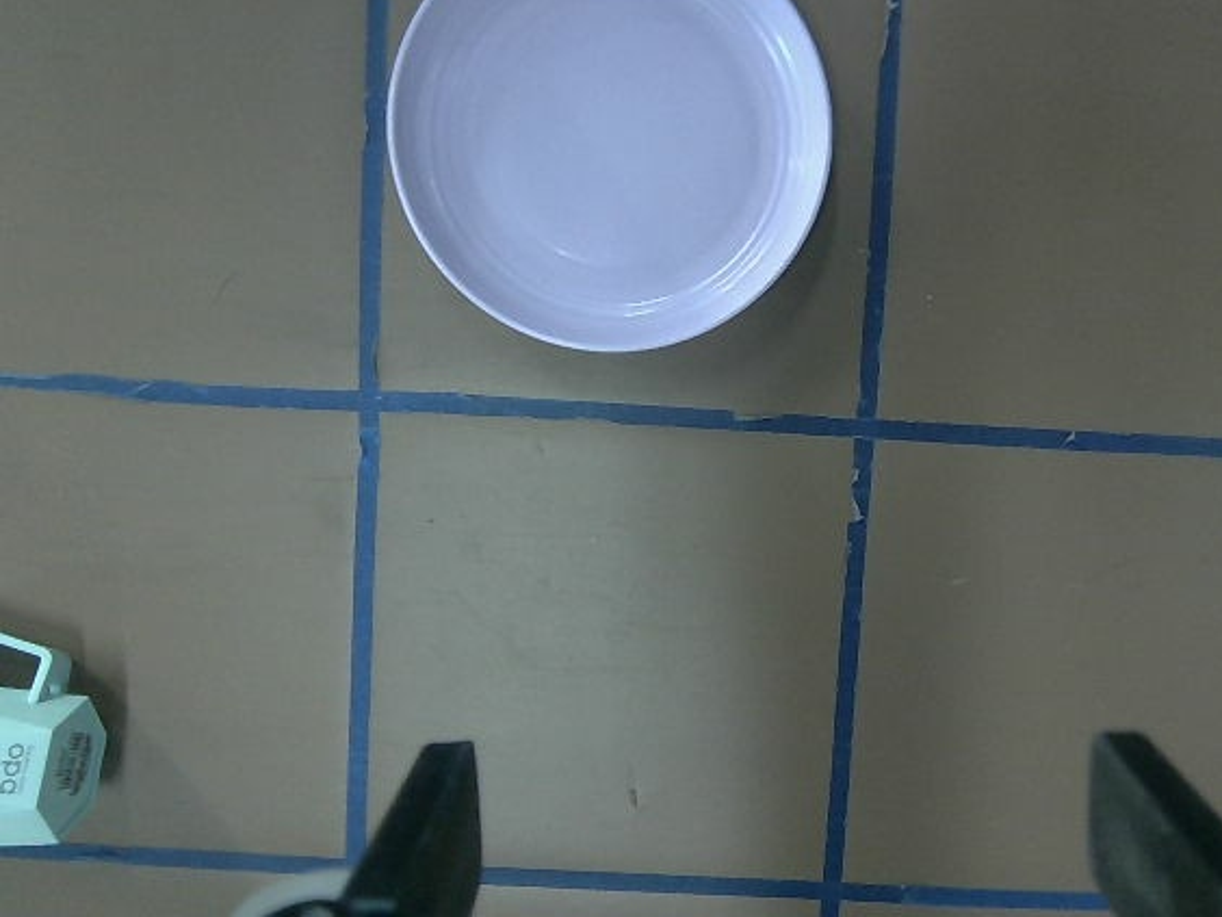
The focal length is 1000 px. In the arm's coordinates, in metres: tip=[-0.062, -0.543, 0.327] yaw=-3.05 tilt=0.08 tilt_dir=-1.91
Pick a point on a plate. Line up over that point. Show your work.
Plate: at (614, 120)
Spot straight below the gripper: (708, 487)
Offset right in the picture ≈ -0.043 m
Offset up in the picture ≈ 0.179 m
Picture right, in the arm's axes = (cos(yaw), sin(yaw)) = (cos(-3.05), sin(-3.05)) = (-0.996, -0.091)
Picture up, in the arm's axes = (-sin(yaw), cos(yaw)) = (0.091, -0.996)
Move = offset right × picture right + offset up × picture up = -0.043 × (-0.996, -0.091) + 0.179 × (0.091, -0.996) = (0.059, -0.174) m
New position = tip + move = (-0.062, -0.543) + (0.059, -0.174) = (-0.003, -0.717) m
Distance to move = √(0.059² + (-0.174)²) = 0.184 m
Lined up before moving (within 0.02 m)? 0.184 ≥ 0.02, so no
